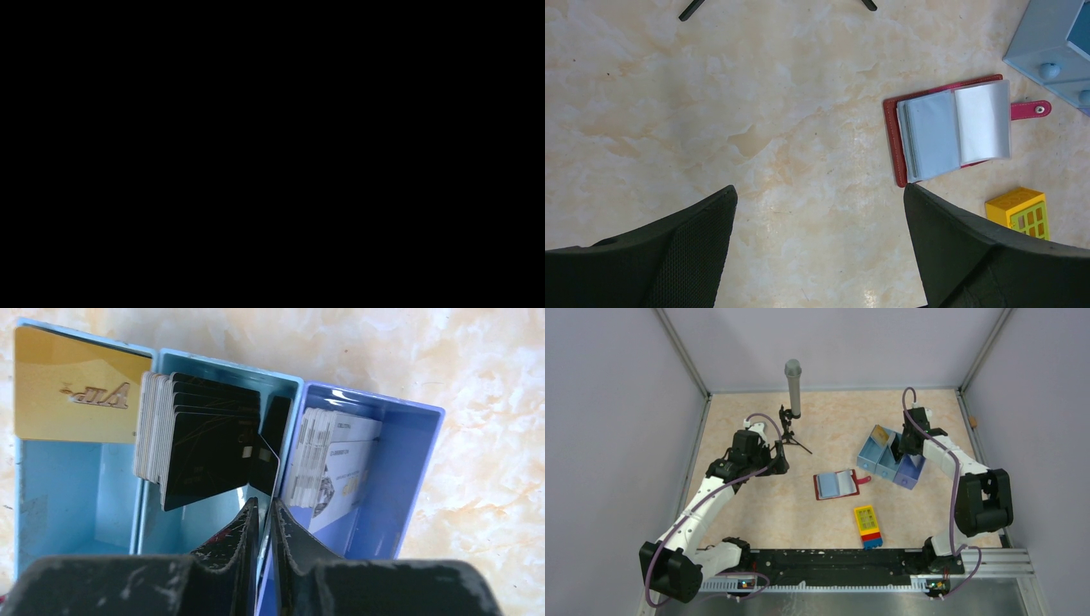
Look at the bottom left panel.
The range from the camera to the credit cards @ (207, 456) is 0.15 m.
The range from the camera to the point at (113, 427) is 0.16 m.
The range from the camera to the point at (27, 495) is 0.15 m.
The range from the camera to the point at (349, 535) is 0.22 m.
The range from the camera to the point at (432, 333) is 0.20 m.
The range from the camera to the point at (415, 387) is 0.21 m.
